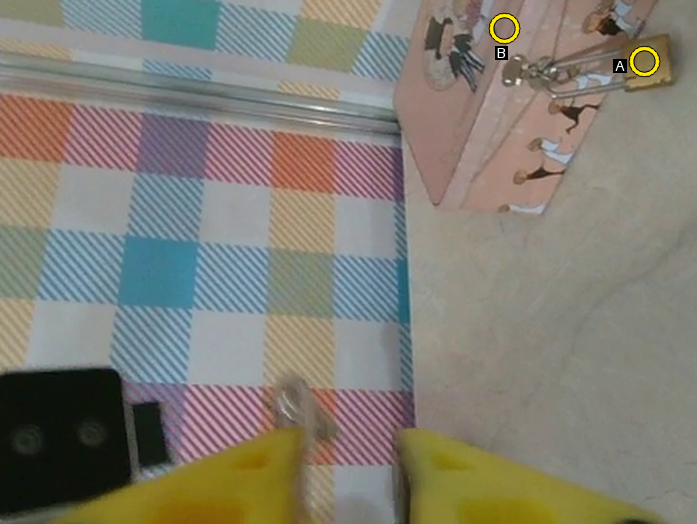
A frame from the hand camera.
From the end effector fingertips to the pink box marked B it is 13.6 inches.
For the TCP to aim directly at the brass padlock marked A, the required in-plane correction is 6.8 inches to the right and 0.2 inches up.
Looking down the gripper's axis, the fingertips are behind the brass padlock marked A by 11.5 inches.
